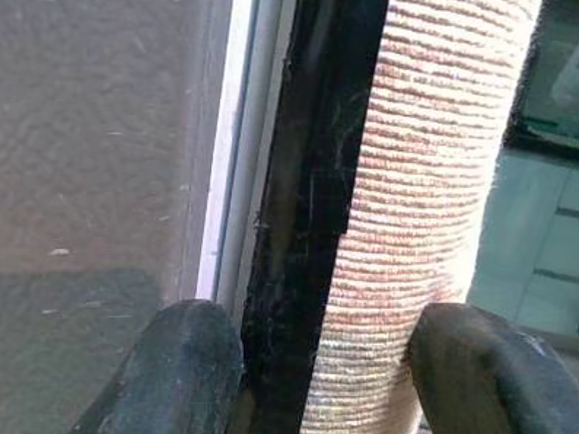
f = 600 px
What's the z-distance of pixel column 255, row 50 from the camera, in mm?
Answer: 86 mm.
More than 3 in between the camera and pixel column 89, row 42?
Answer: Yes.
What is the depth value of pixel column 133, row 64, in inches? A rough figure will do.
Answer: 4 in.
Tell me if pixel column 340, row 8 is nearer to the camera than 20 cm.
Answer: Yes.
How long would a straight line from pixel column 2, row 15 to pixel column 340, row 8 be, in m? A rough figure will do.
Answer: 0.06 m.
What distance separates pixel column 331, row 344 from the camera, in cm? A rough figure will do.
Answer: 10 cm.
